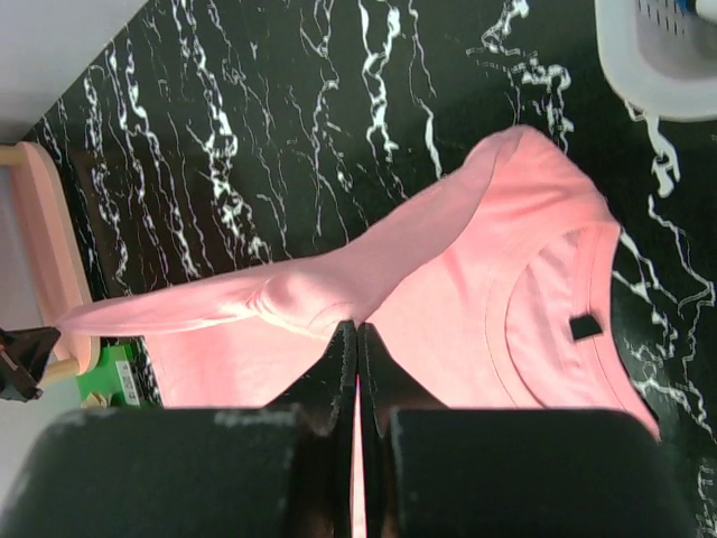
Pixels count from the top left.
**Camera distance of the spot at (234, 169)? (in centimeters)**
47.7cm

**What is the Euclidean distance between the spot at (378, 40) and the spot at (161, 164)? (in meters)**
0.333m

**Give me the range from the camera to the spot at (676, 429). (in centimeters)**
28.3cm

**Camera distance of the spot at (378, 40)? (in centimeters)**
35.5cm

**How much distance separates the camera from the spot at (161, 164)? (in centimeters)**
55.0cm

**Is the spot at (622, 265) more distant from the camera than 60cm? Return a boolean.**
False

